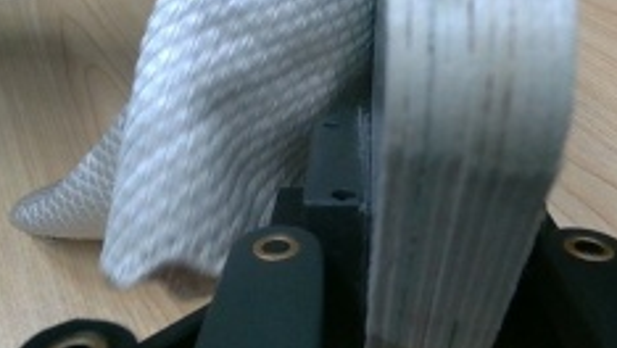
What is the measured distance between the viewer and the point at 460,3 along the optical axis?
0.04 metres

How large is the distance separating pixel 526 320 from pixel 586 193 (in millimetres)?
122

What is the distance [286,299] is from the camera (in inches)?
2.55

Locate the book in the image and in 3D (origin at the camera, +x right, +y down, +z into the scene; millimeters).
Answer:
[470, 83], at (13, -7, 46)

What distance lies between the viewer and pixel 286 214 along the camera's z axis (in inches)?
3.42

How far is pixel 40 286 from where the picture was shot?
17.3 cm

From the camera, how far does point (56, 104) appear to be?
23.0cm

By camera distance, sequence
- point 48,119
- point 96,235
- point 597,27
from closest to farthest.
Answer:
point 96,235, point 48,119, point 597,27

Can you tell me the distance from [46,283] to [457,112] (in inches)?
6.24

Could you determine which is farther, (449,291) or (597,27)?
(597,27)

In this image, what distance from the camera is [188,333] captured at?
72mm

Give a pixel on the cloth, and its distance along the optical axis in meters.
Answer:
(246, 43), 0.102 meters

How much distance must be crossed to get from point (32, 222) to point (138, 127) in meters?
0.09

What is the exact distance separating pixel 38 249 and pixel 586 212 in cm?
17.1

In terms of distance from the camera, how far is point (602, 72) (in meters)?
0.22

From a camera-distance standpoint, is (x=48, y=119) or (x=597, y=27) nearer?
(x=48, y=119)

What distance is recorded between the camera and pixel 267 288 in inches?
2.63

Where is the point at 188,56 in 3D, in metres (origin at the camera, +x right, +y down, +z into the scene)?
(-0.021, -0.021, 0.102)

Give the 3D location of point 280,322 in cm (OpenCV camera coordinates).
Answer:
(-0.3, 1.5, 6.1)
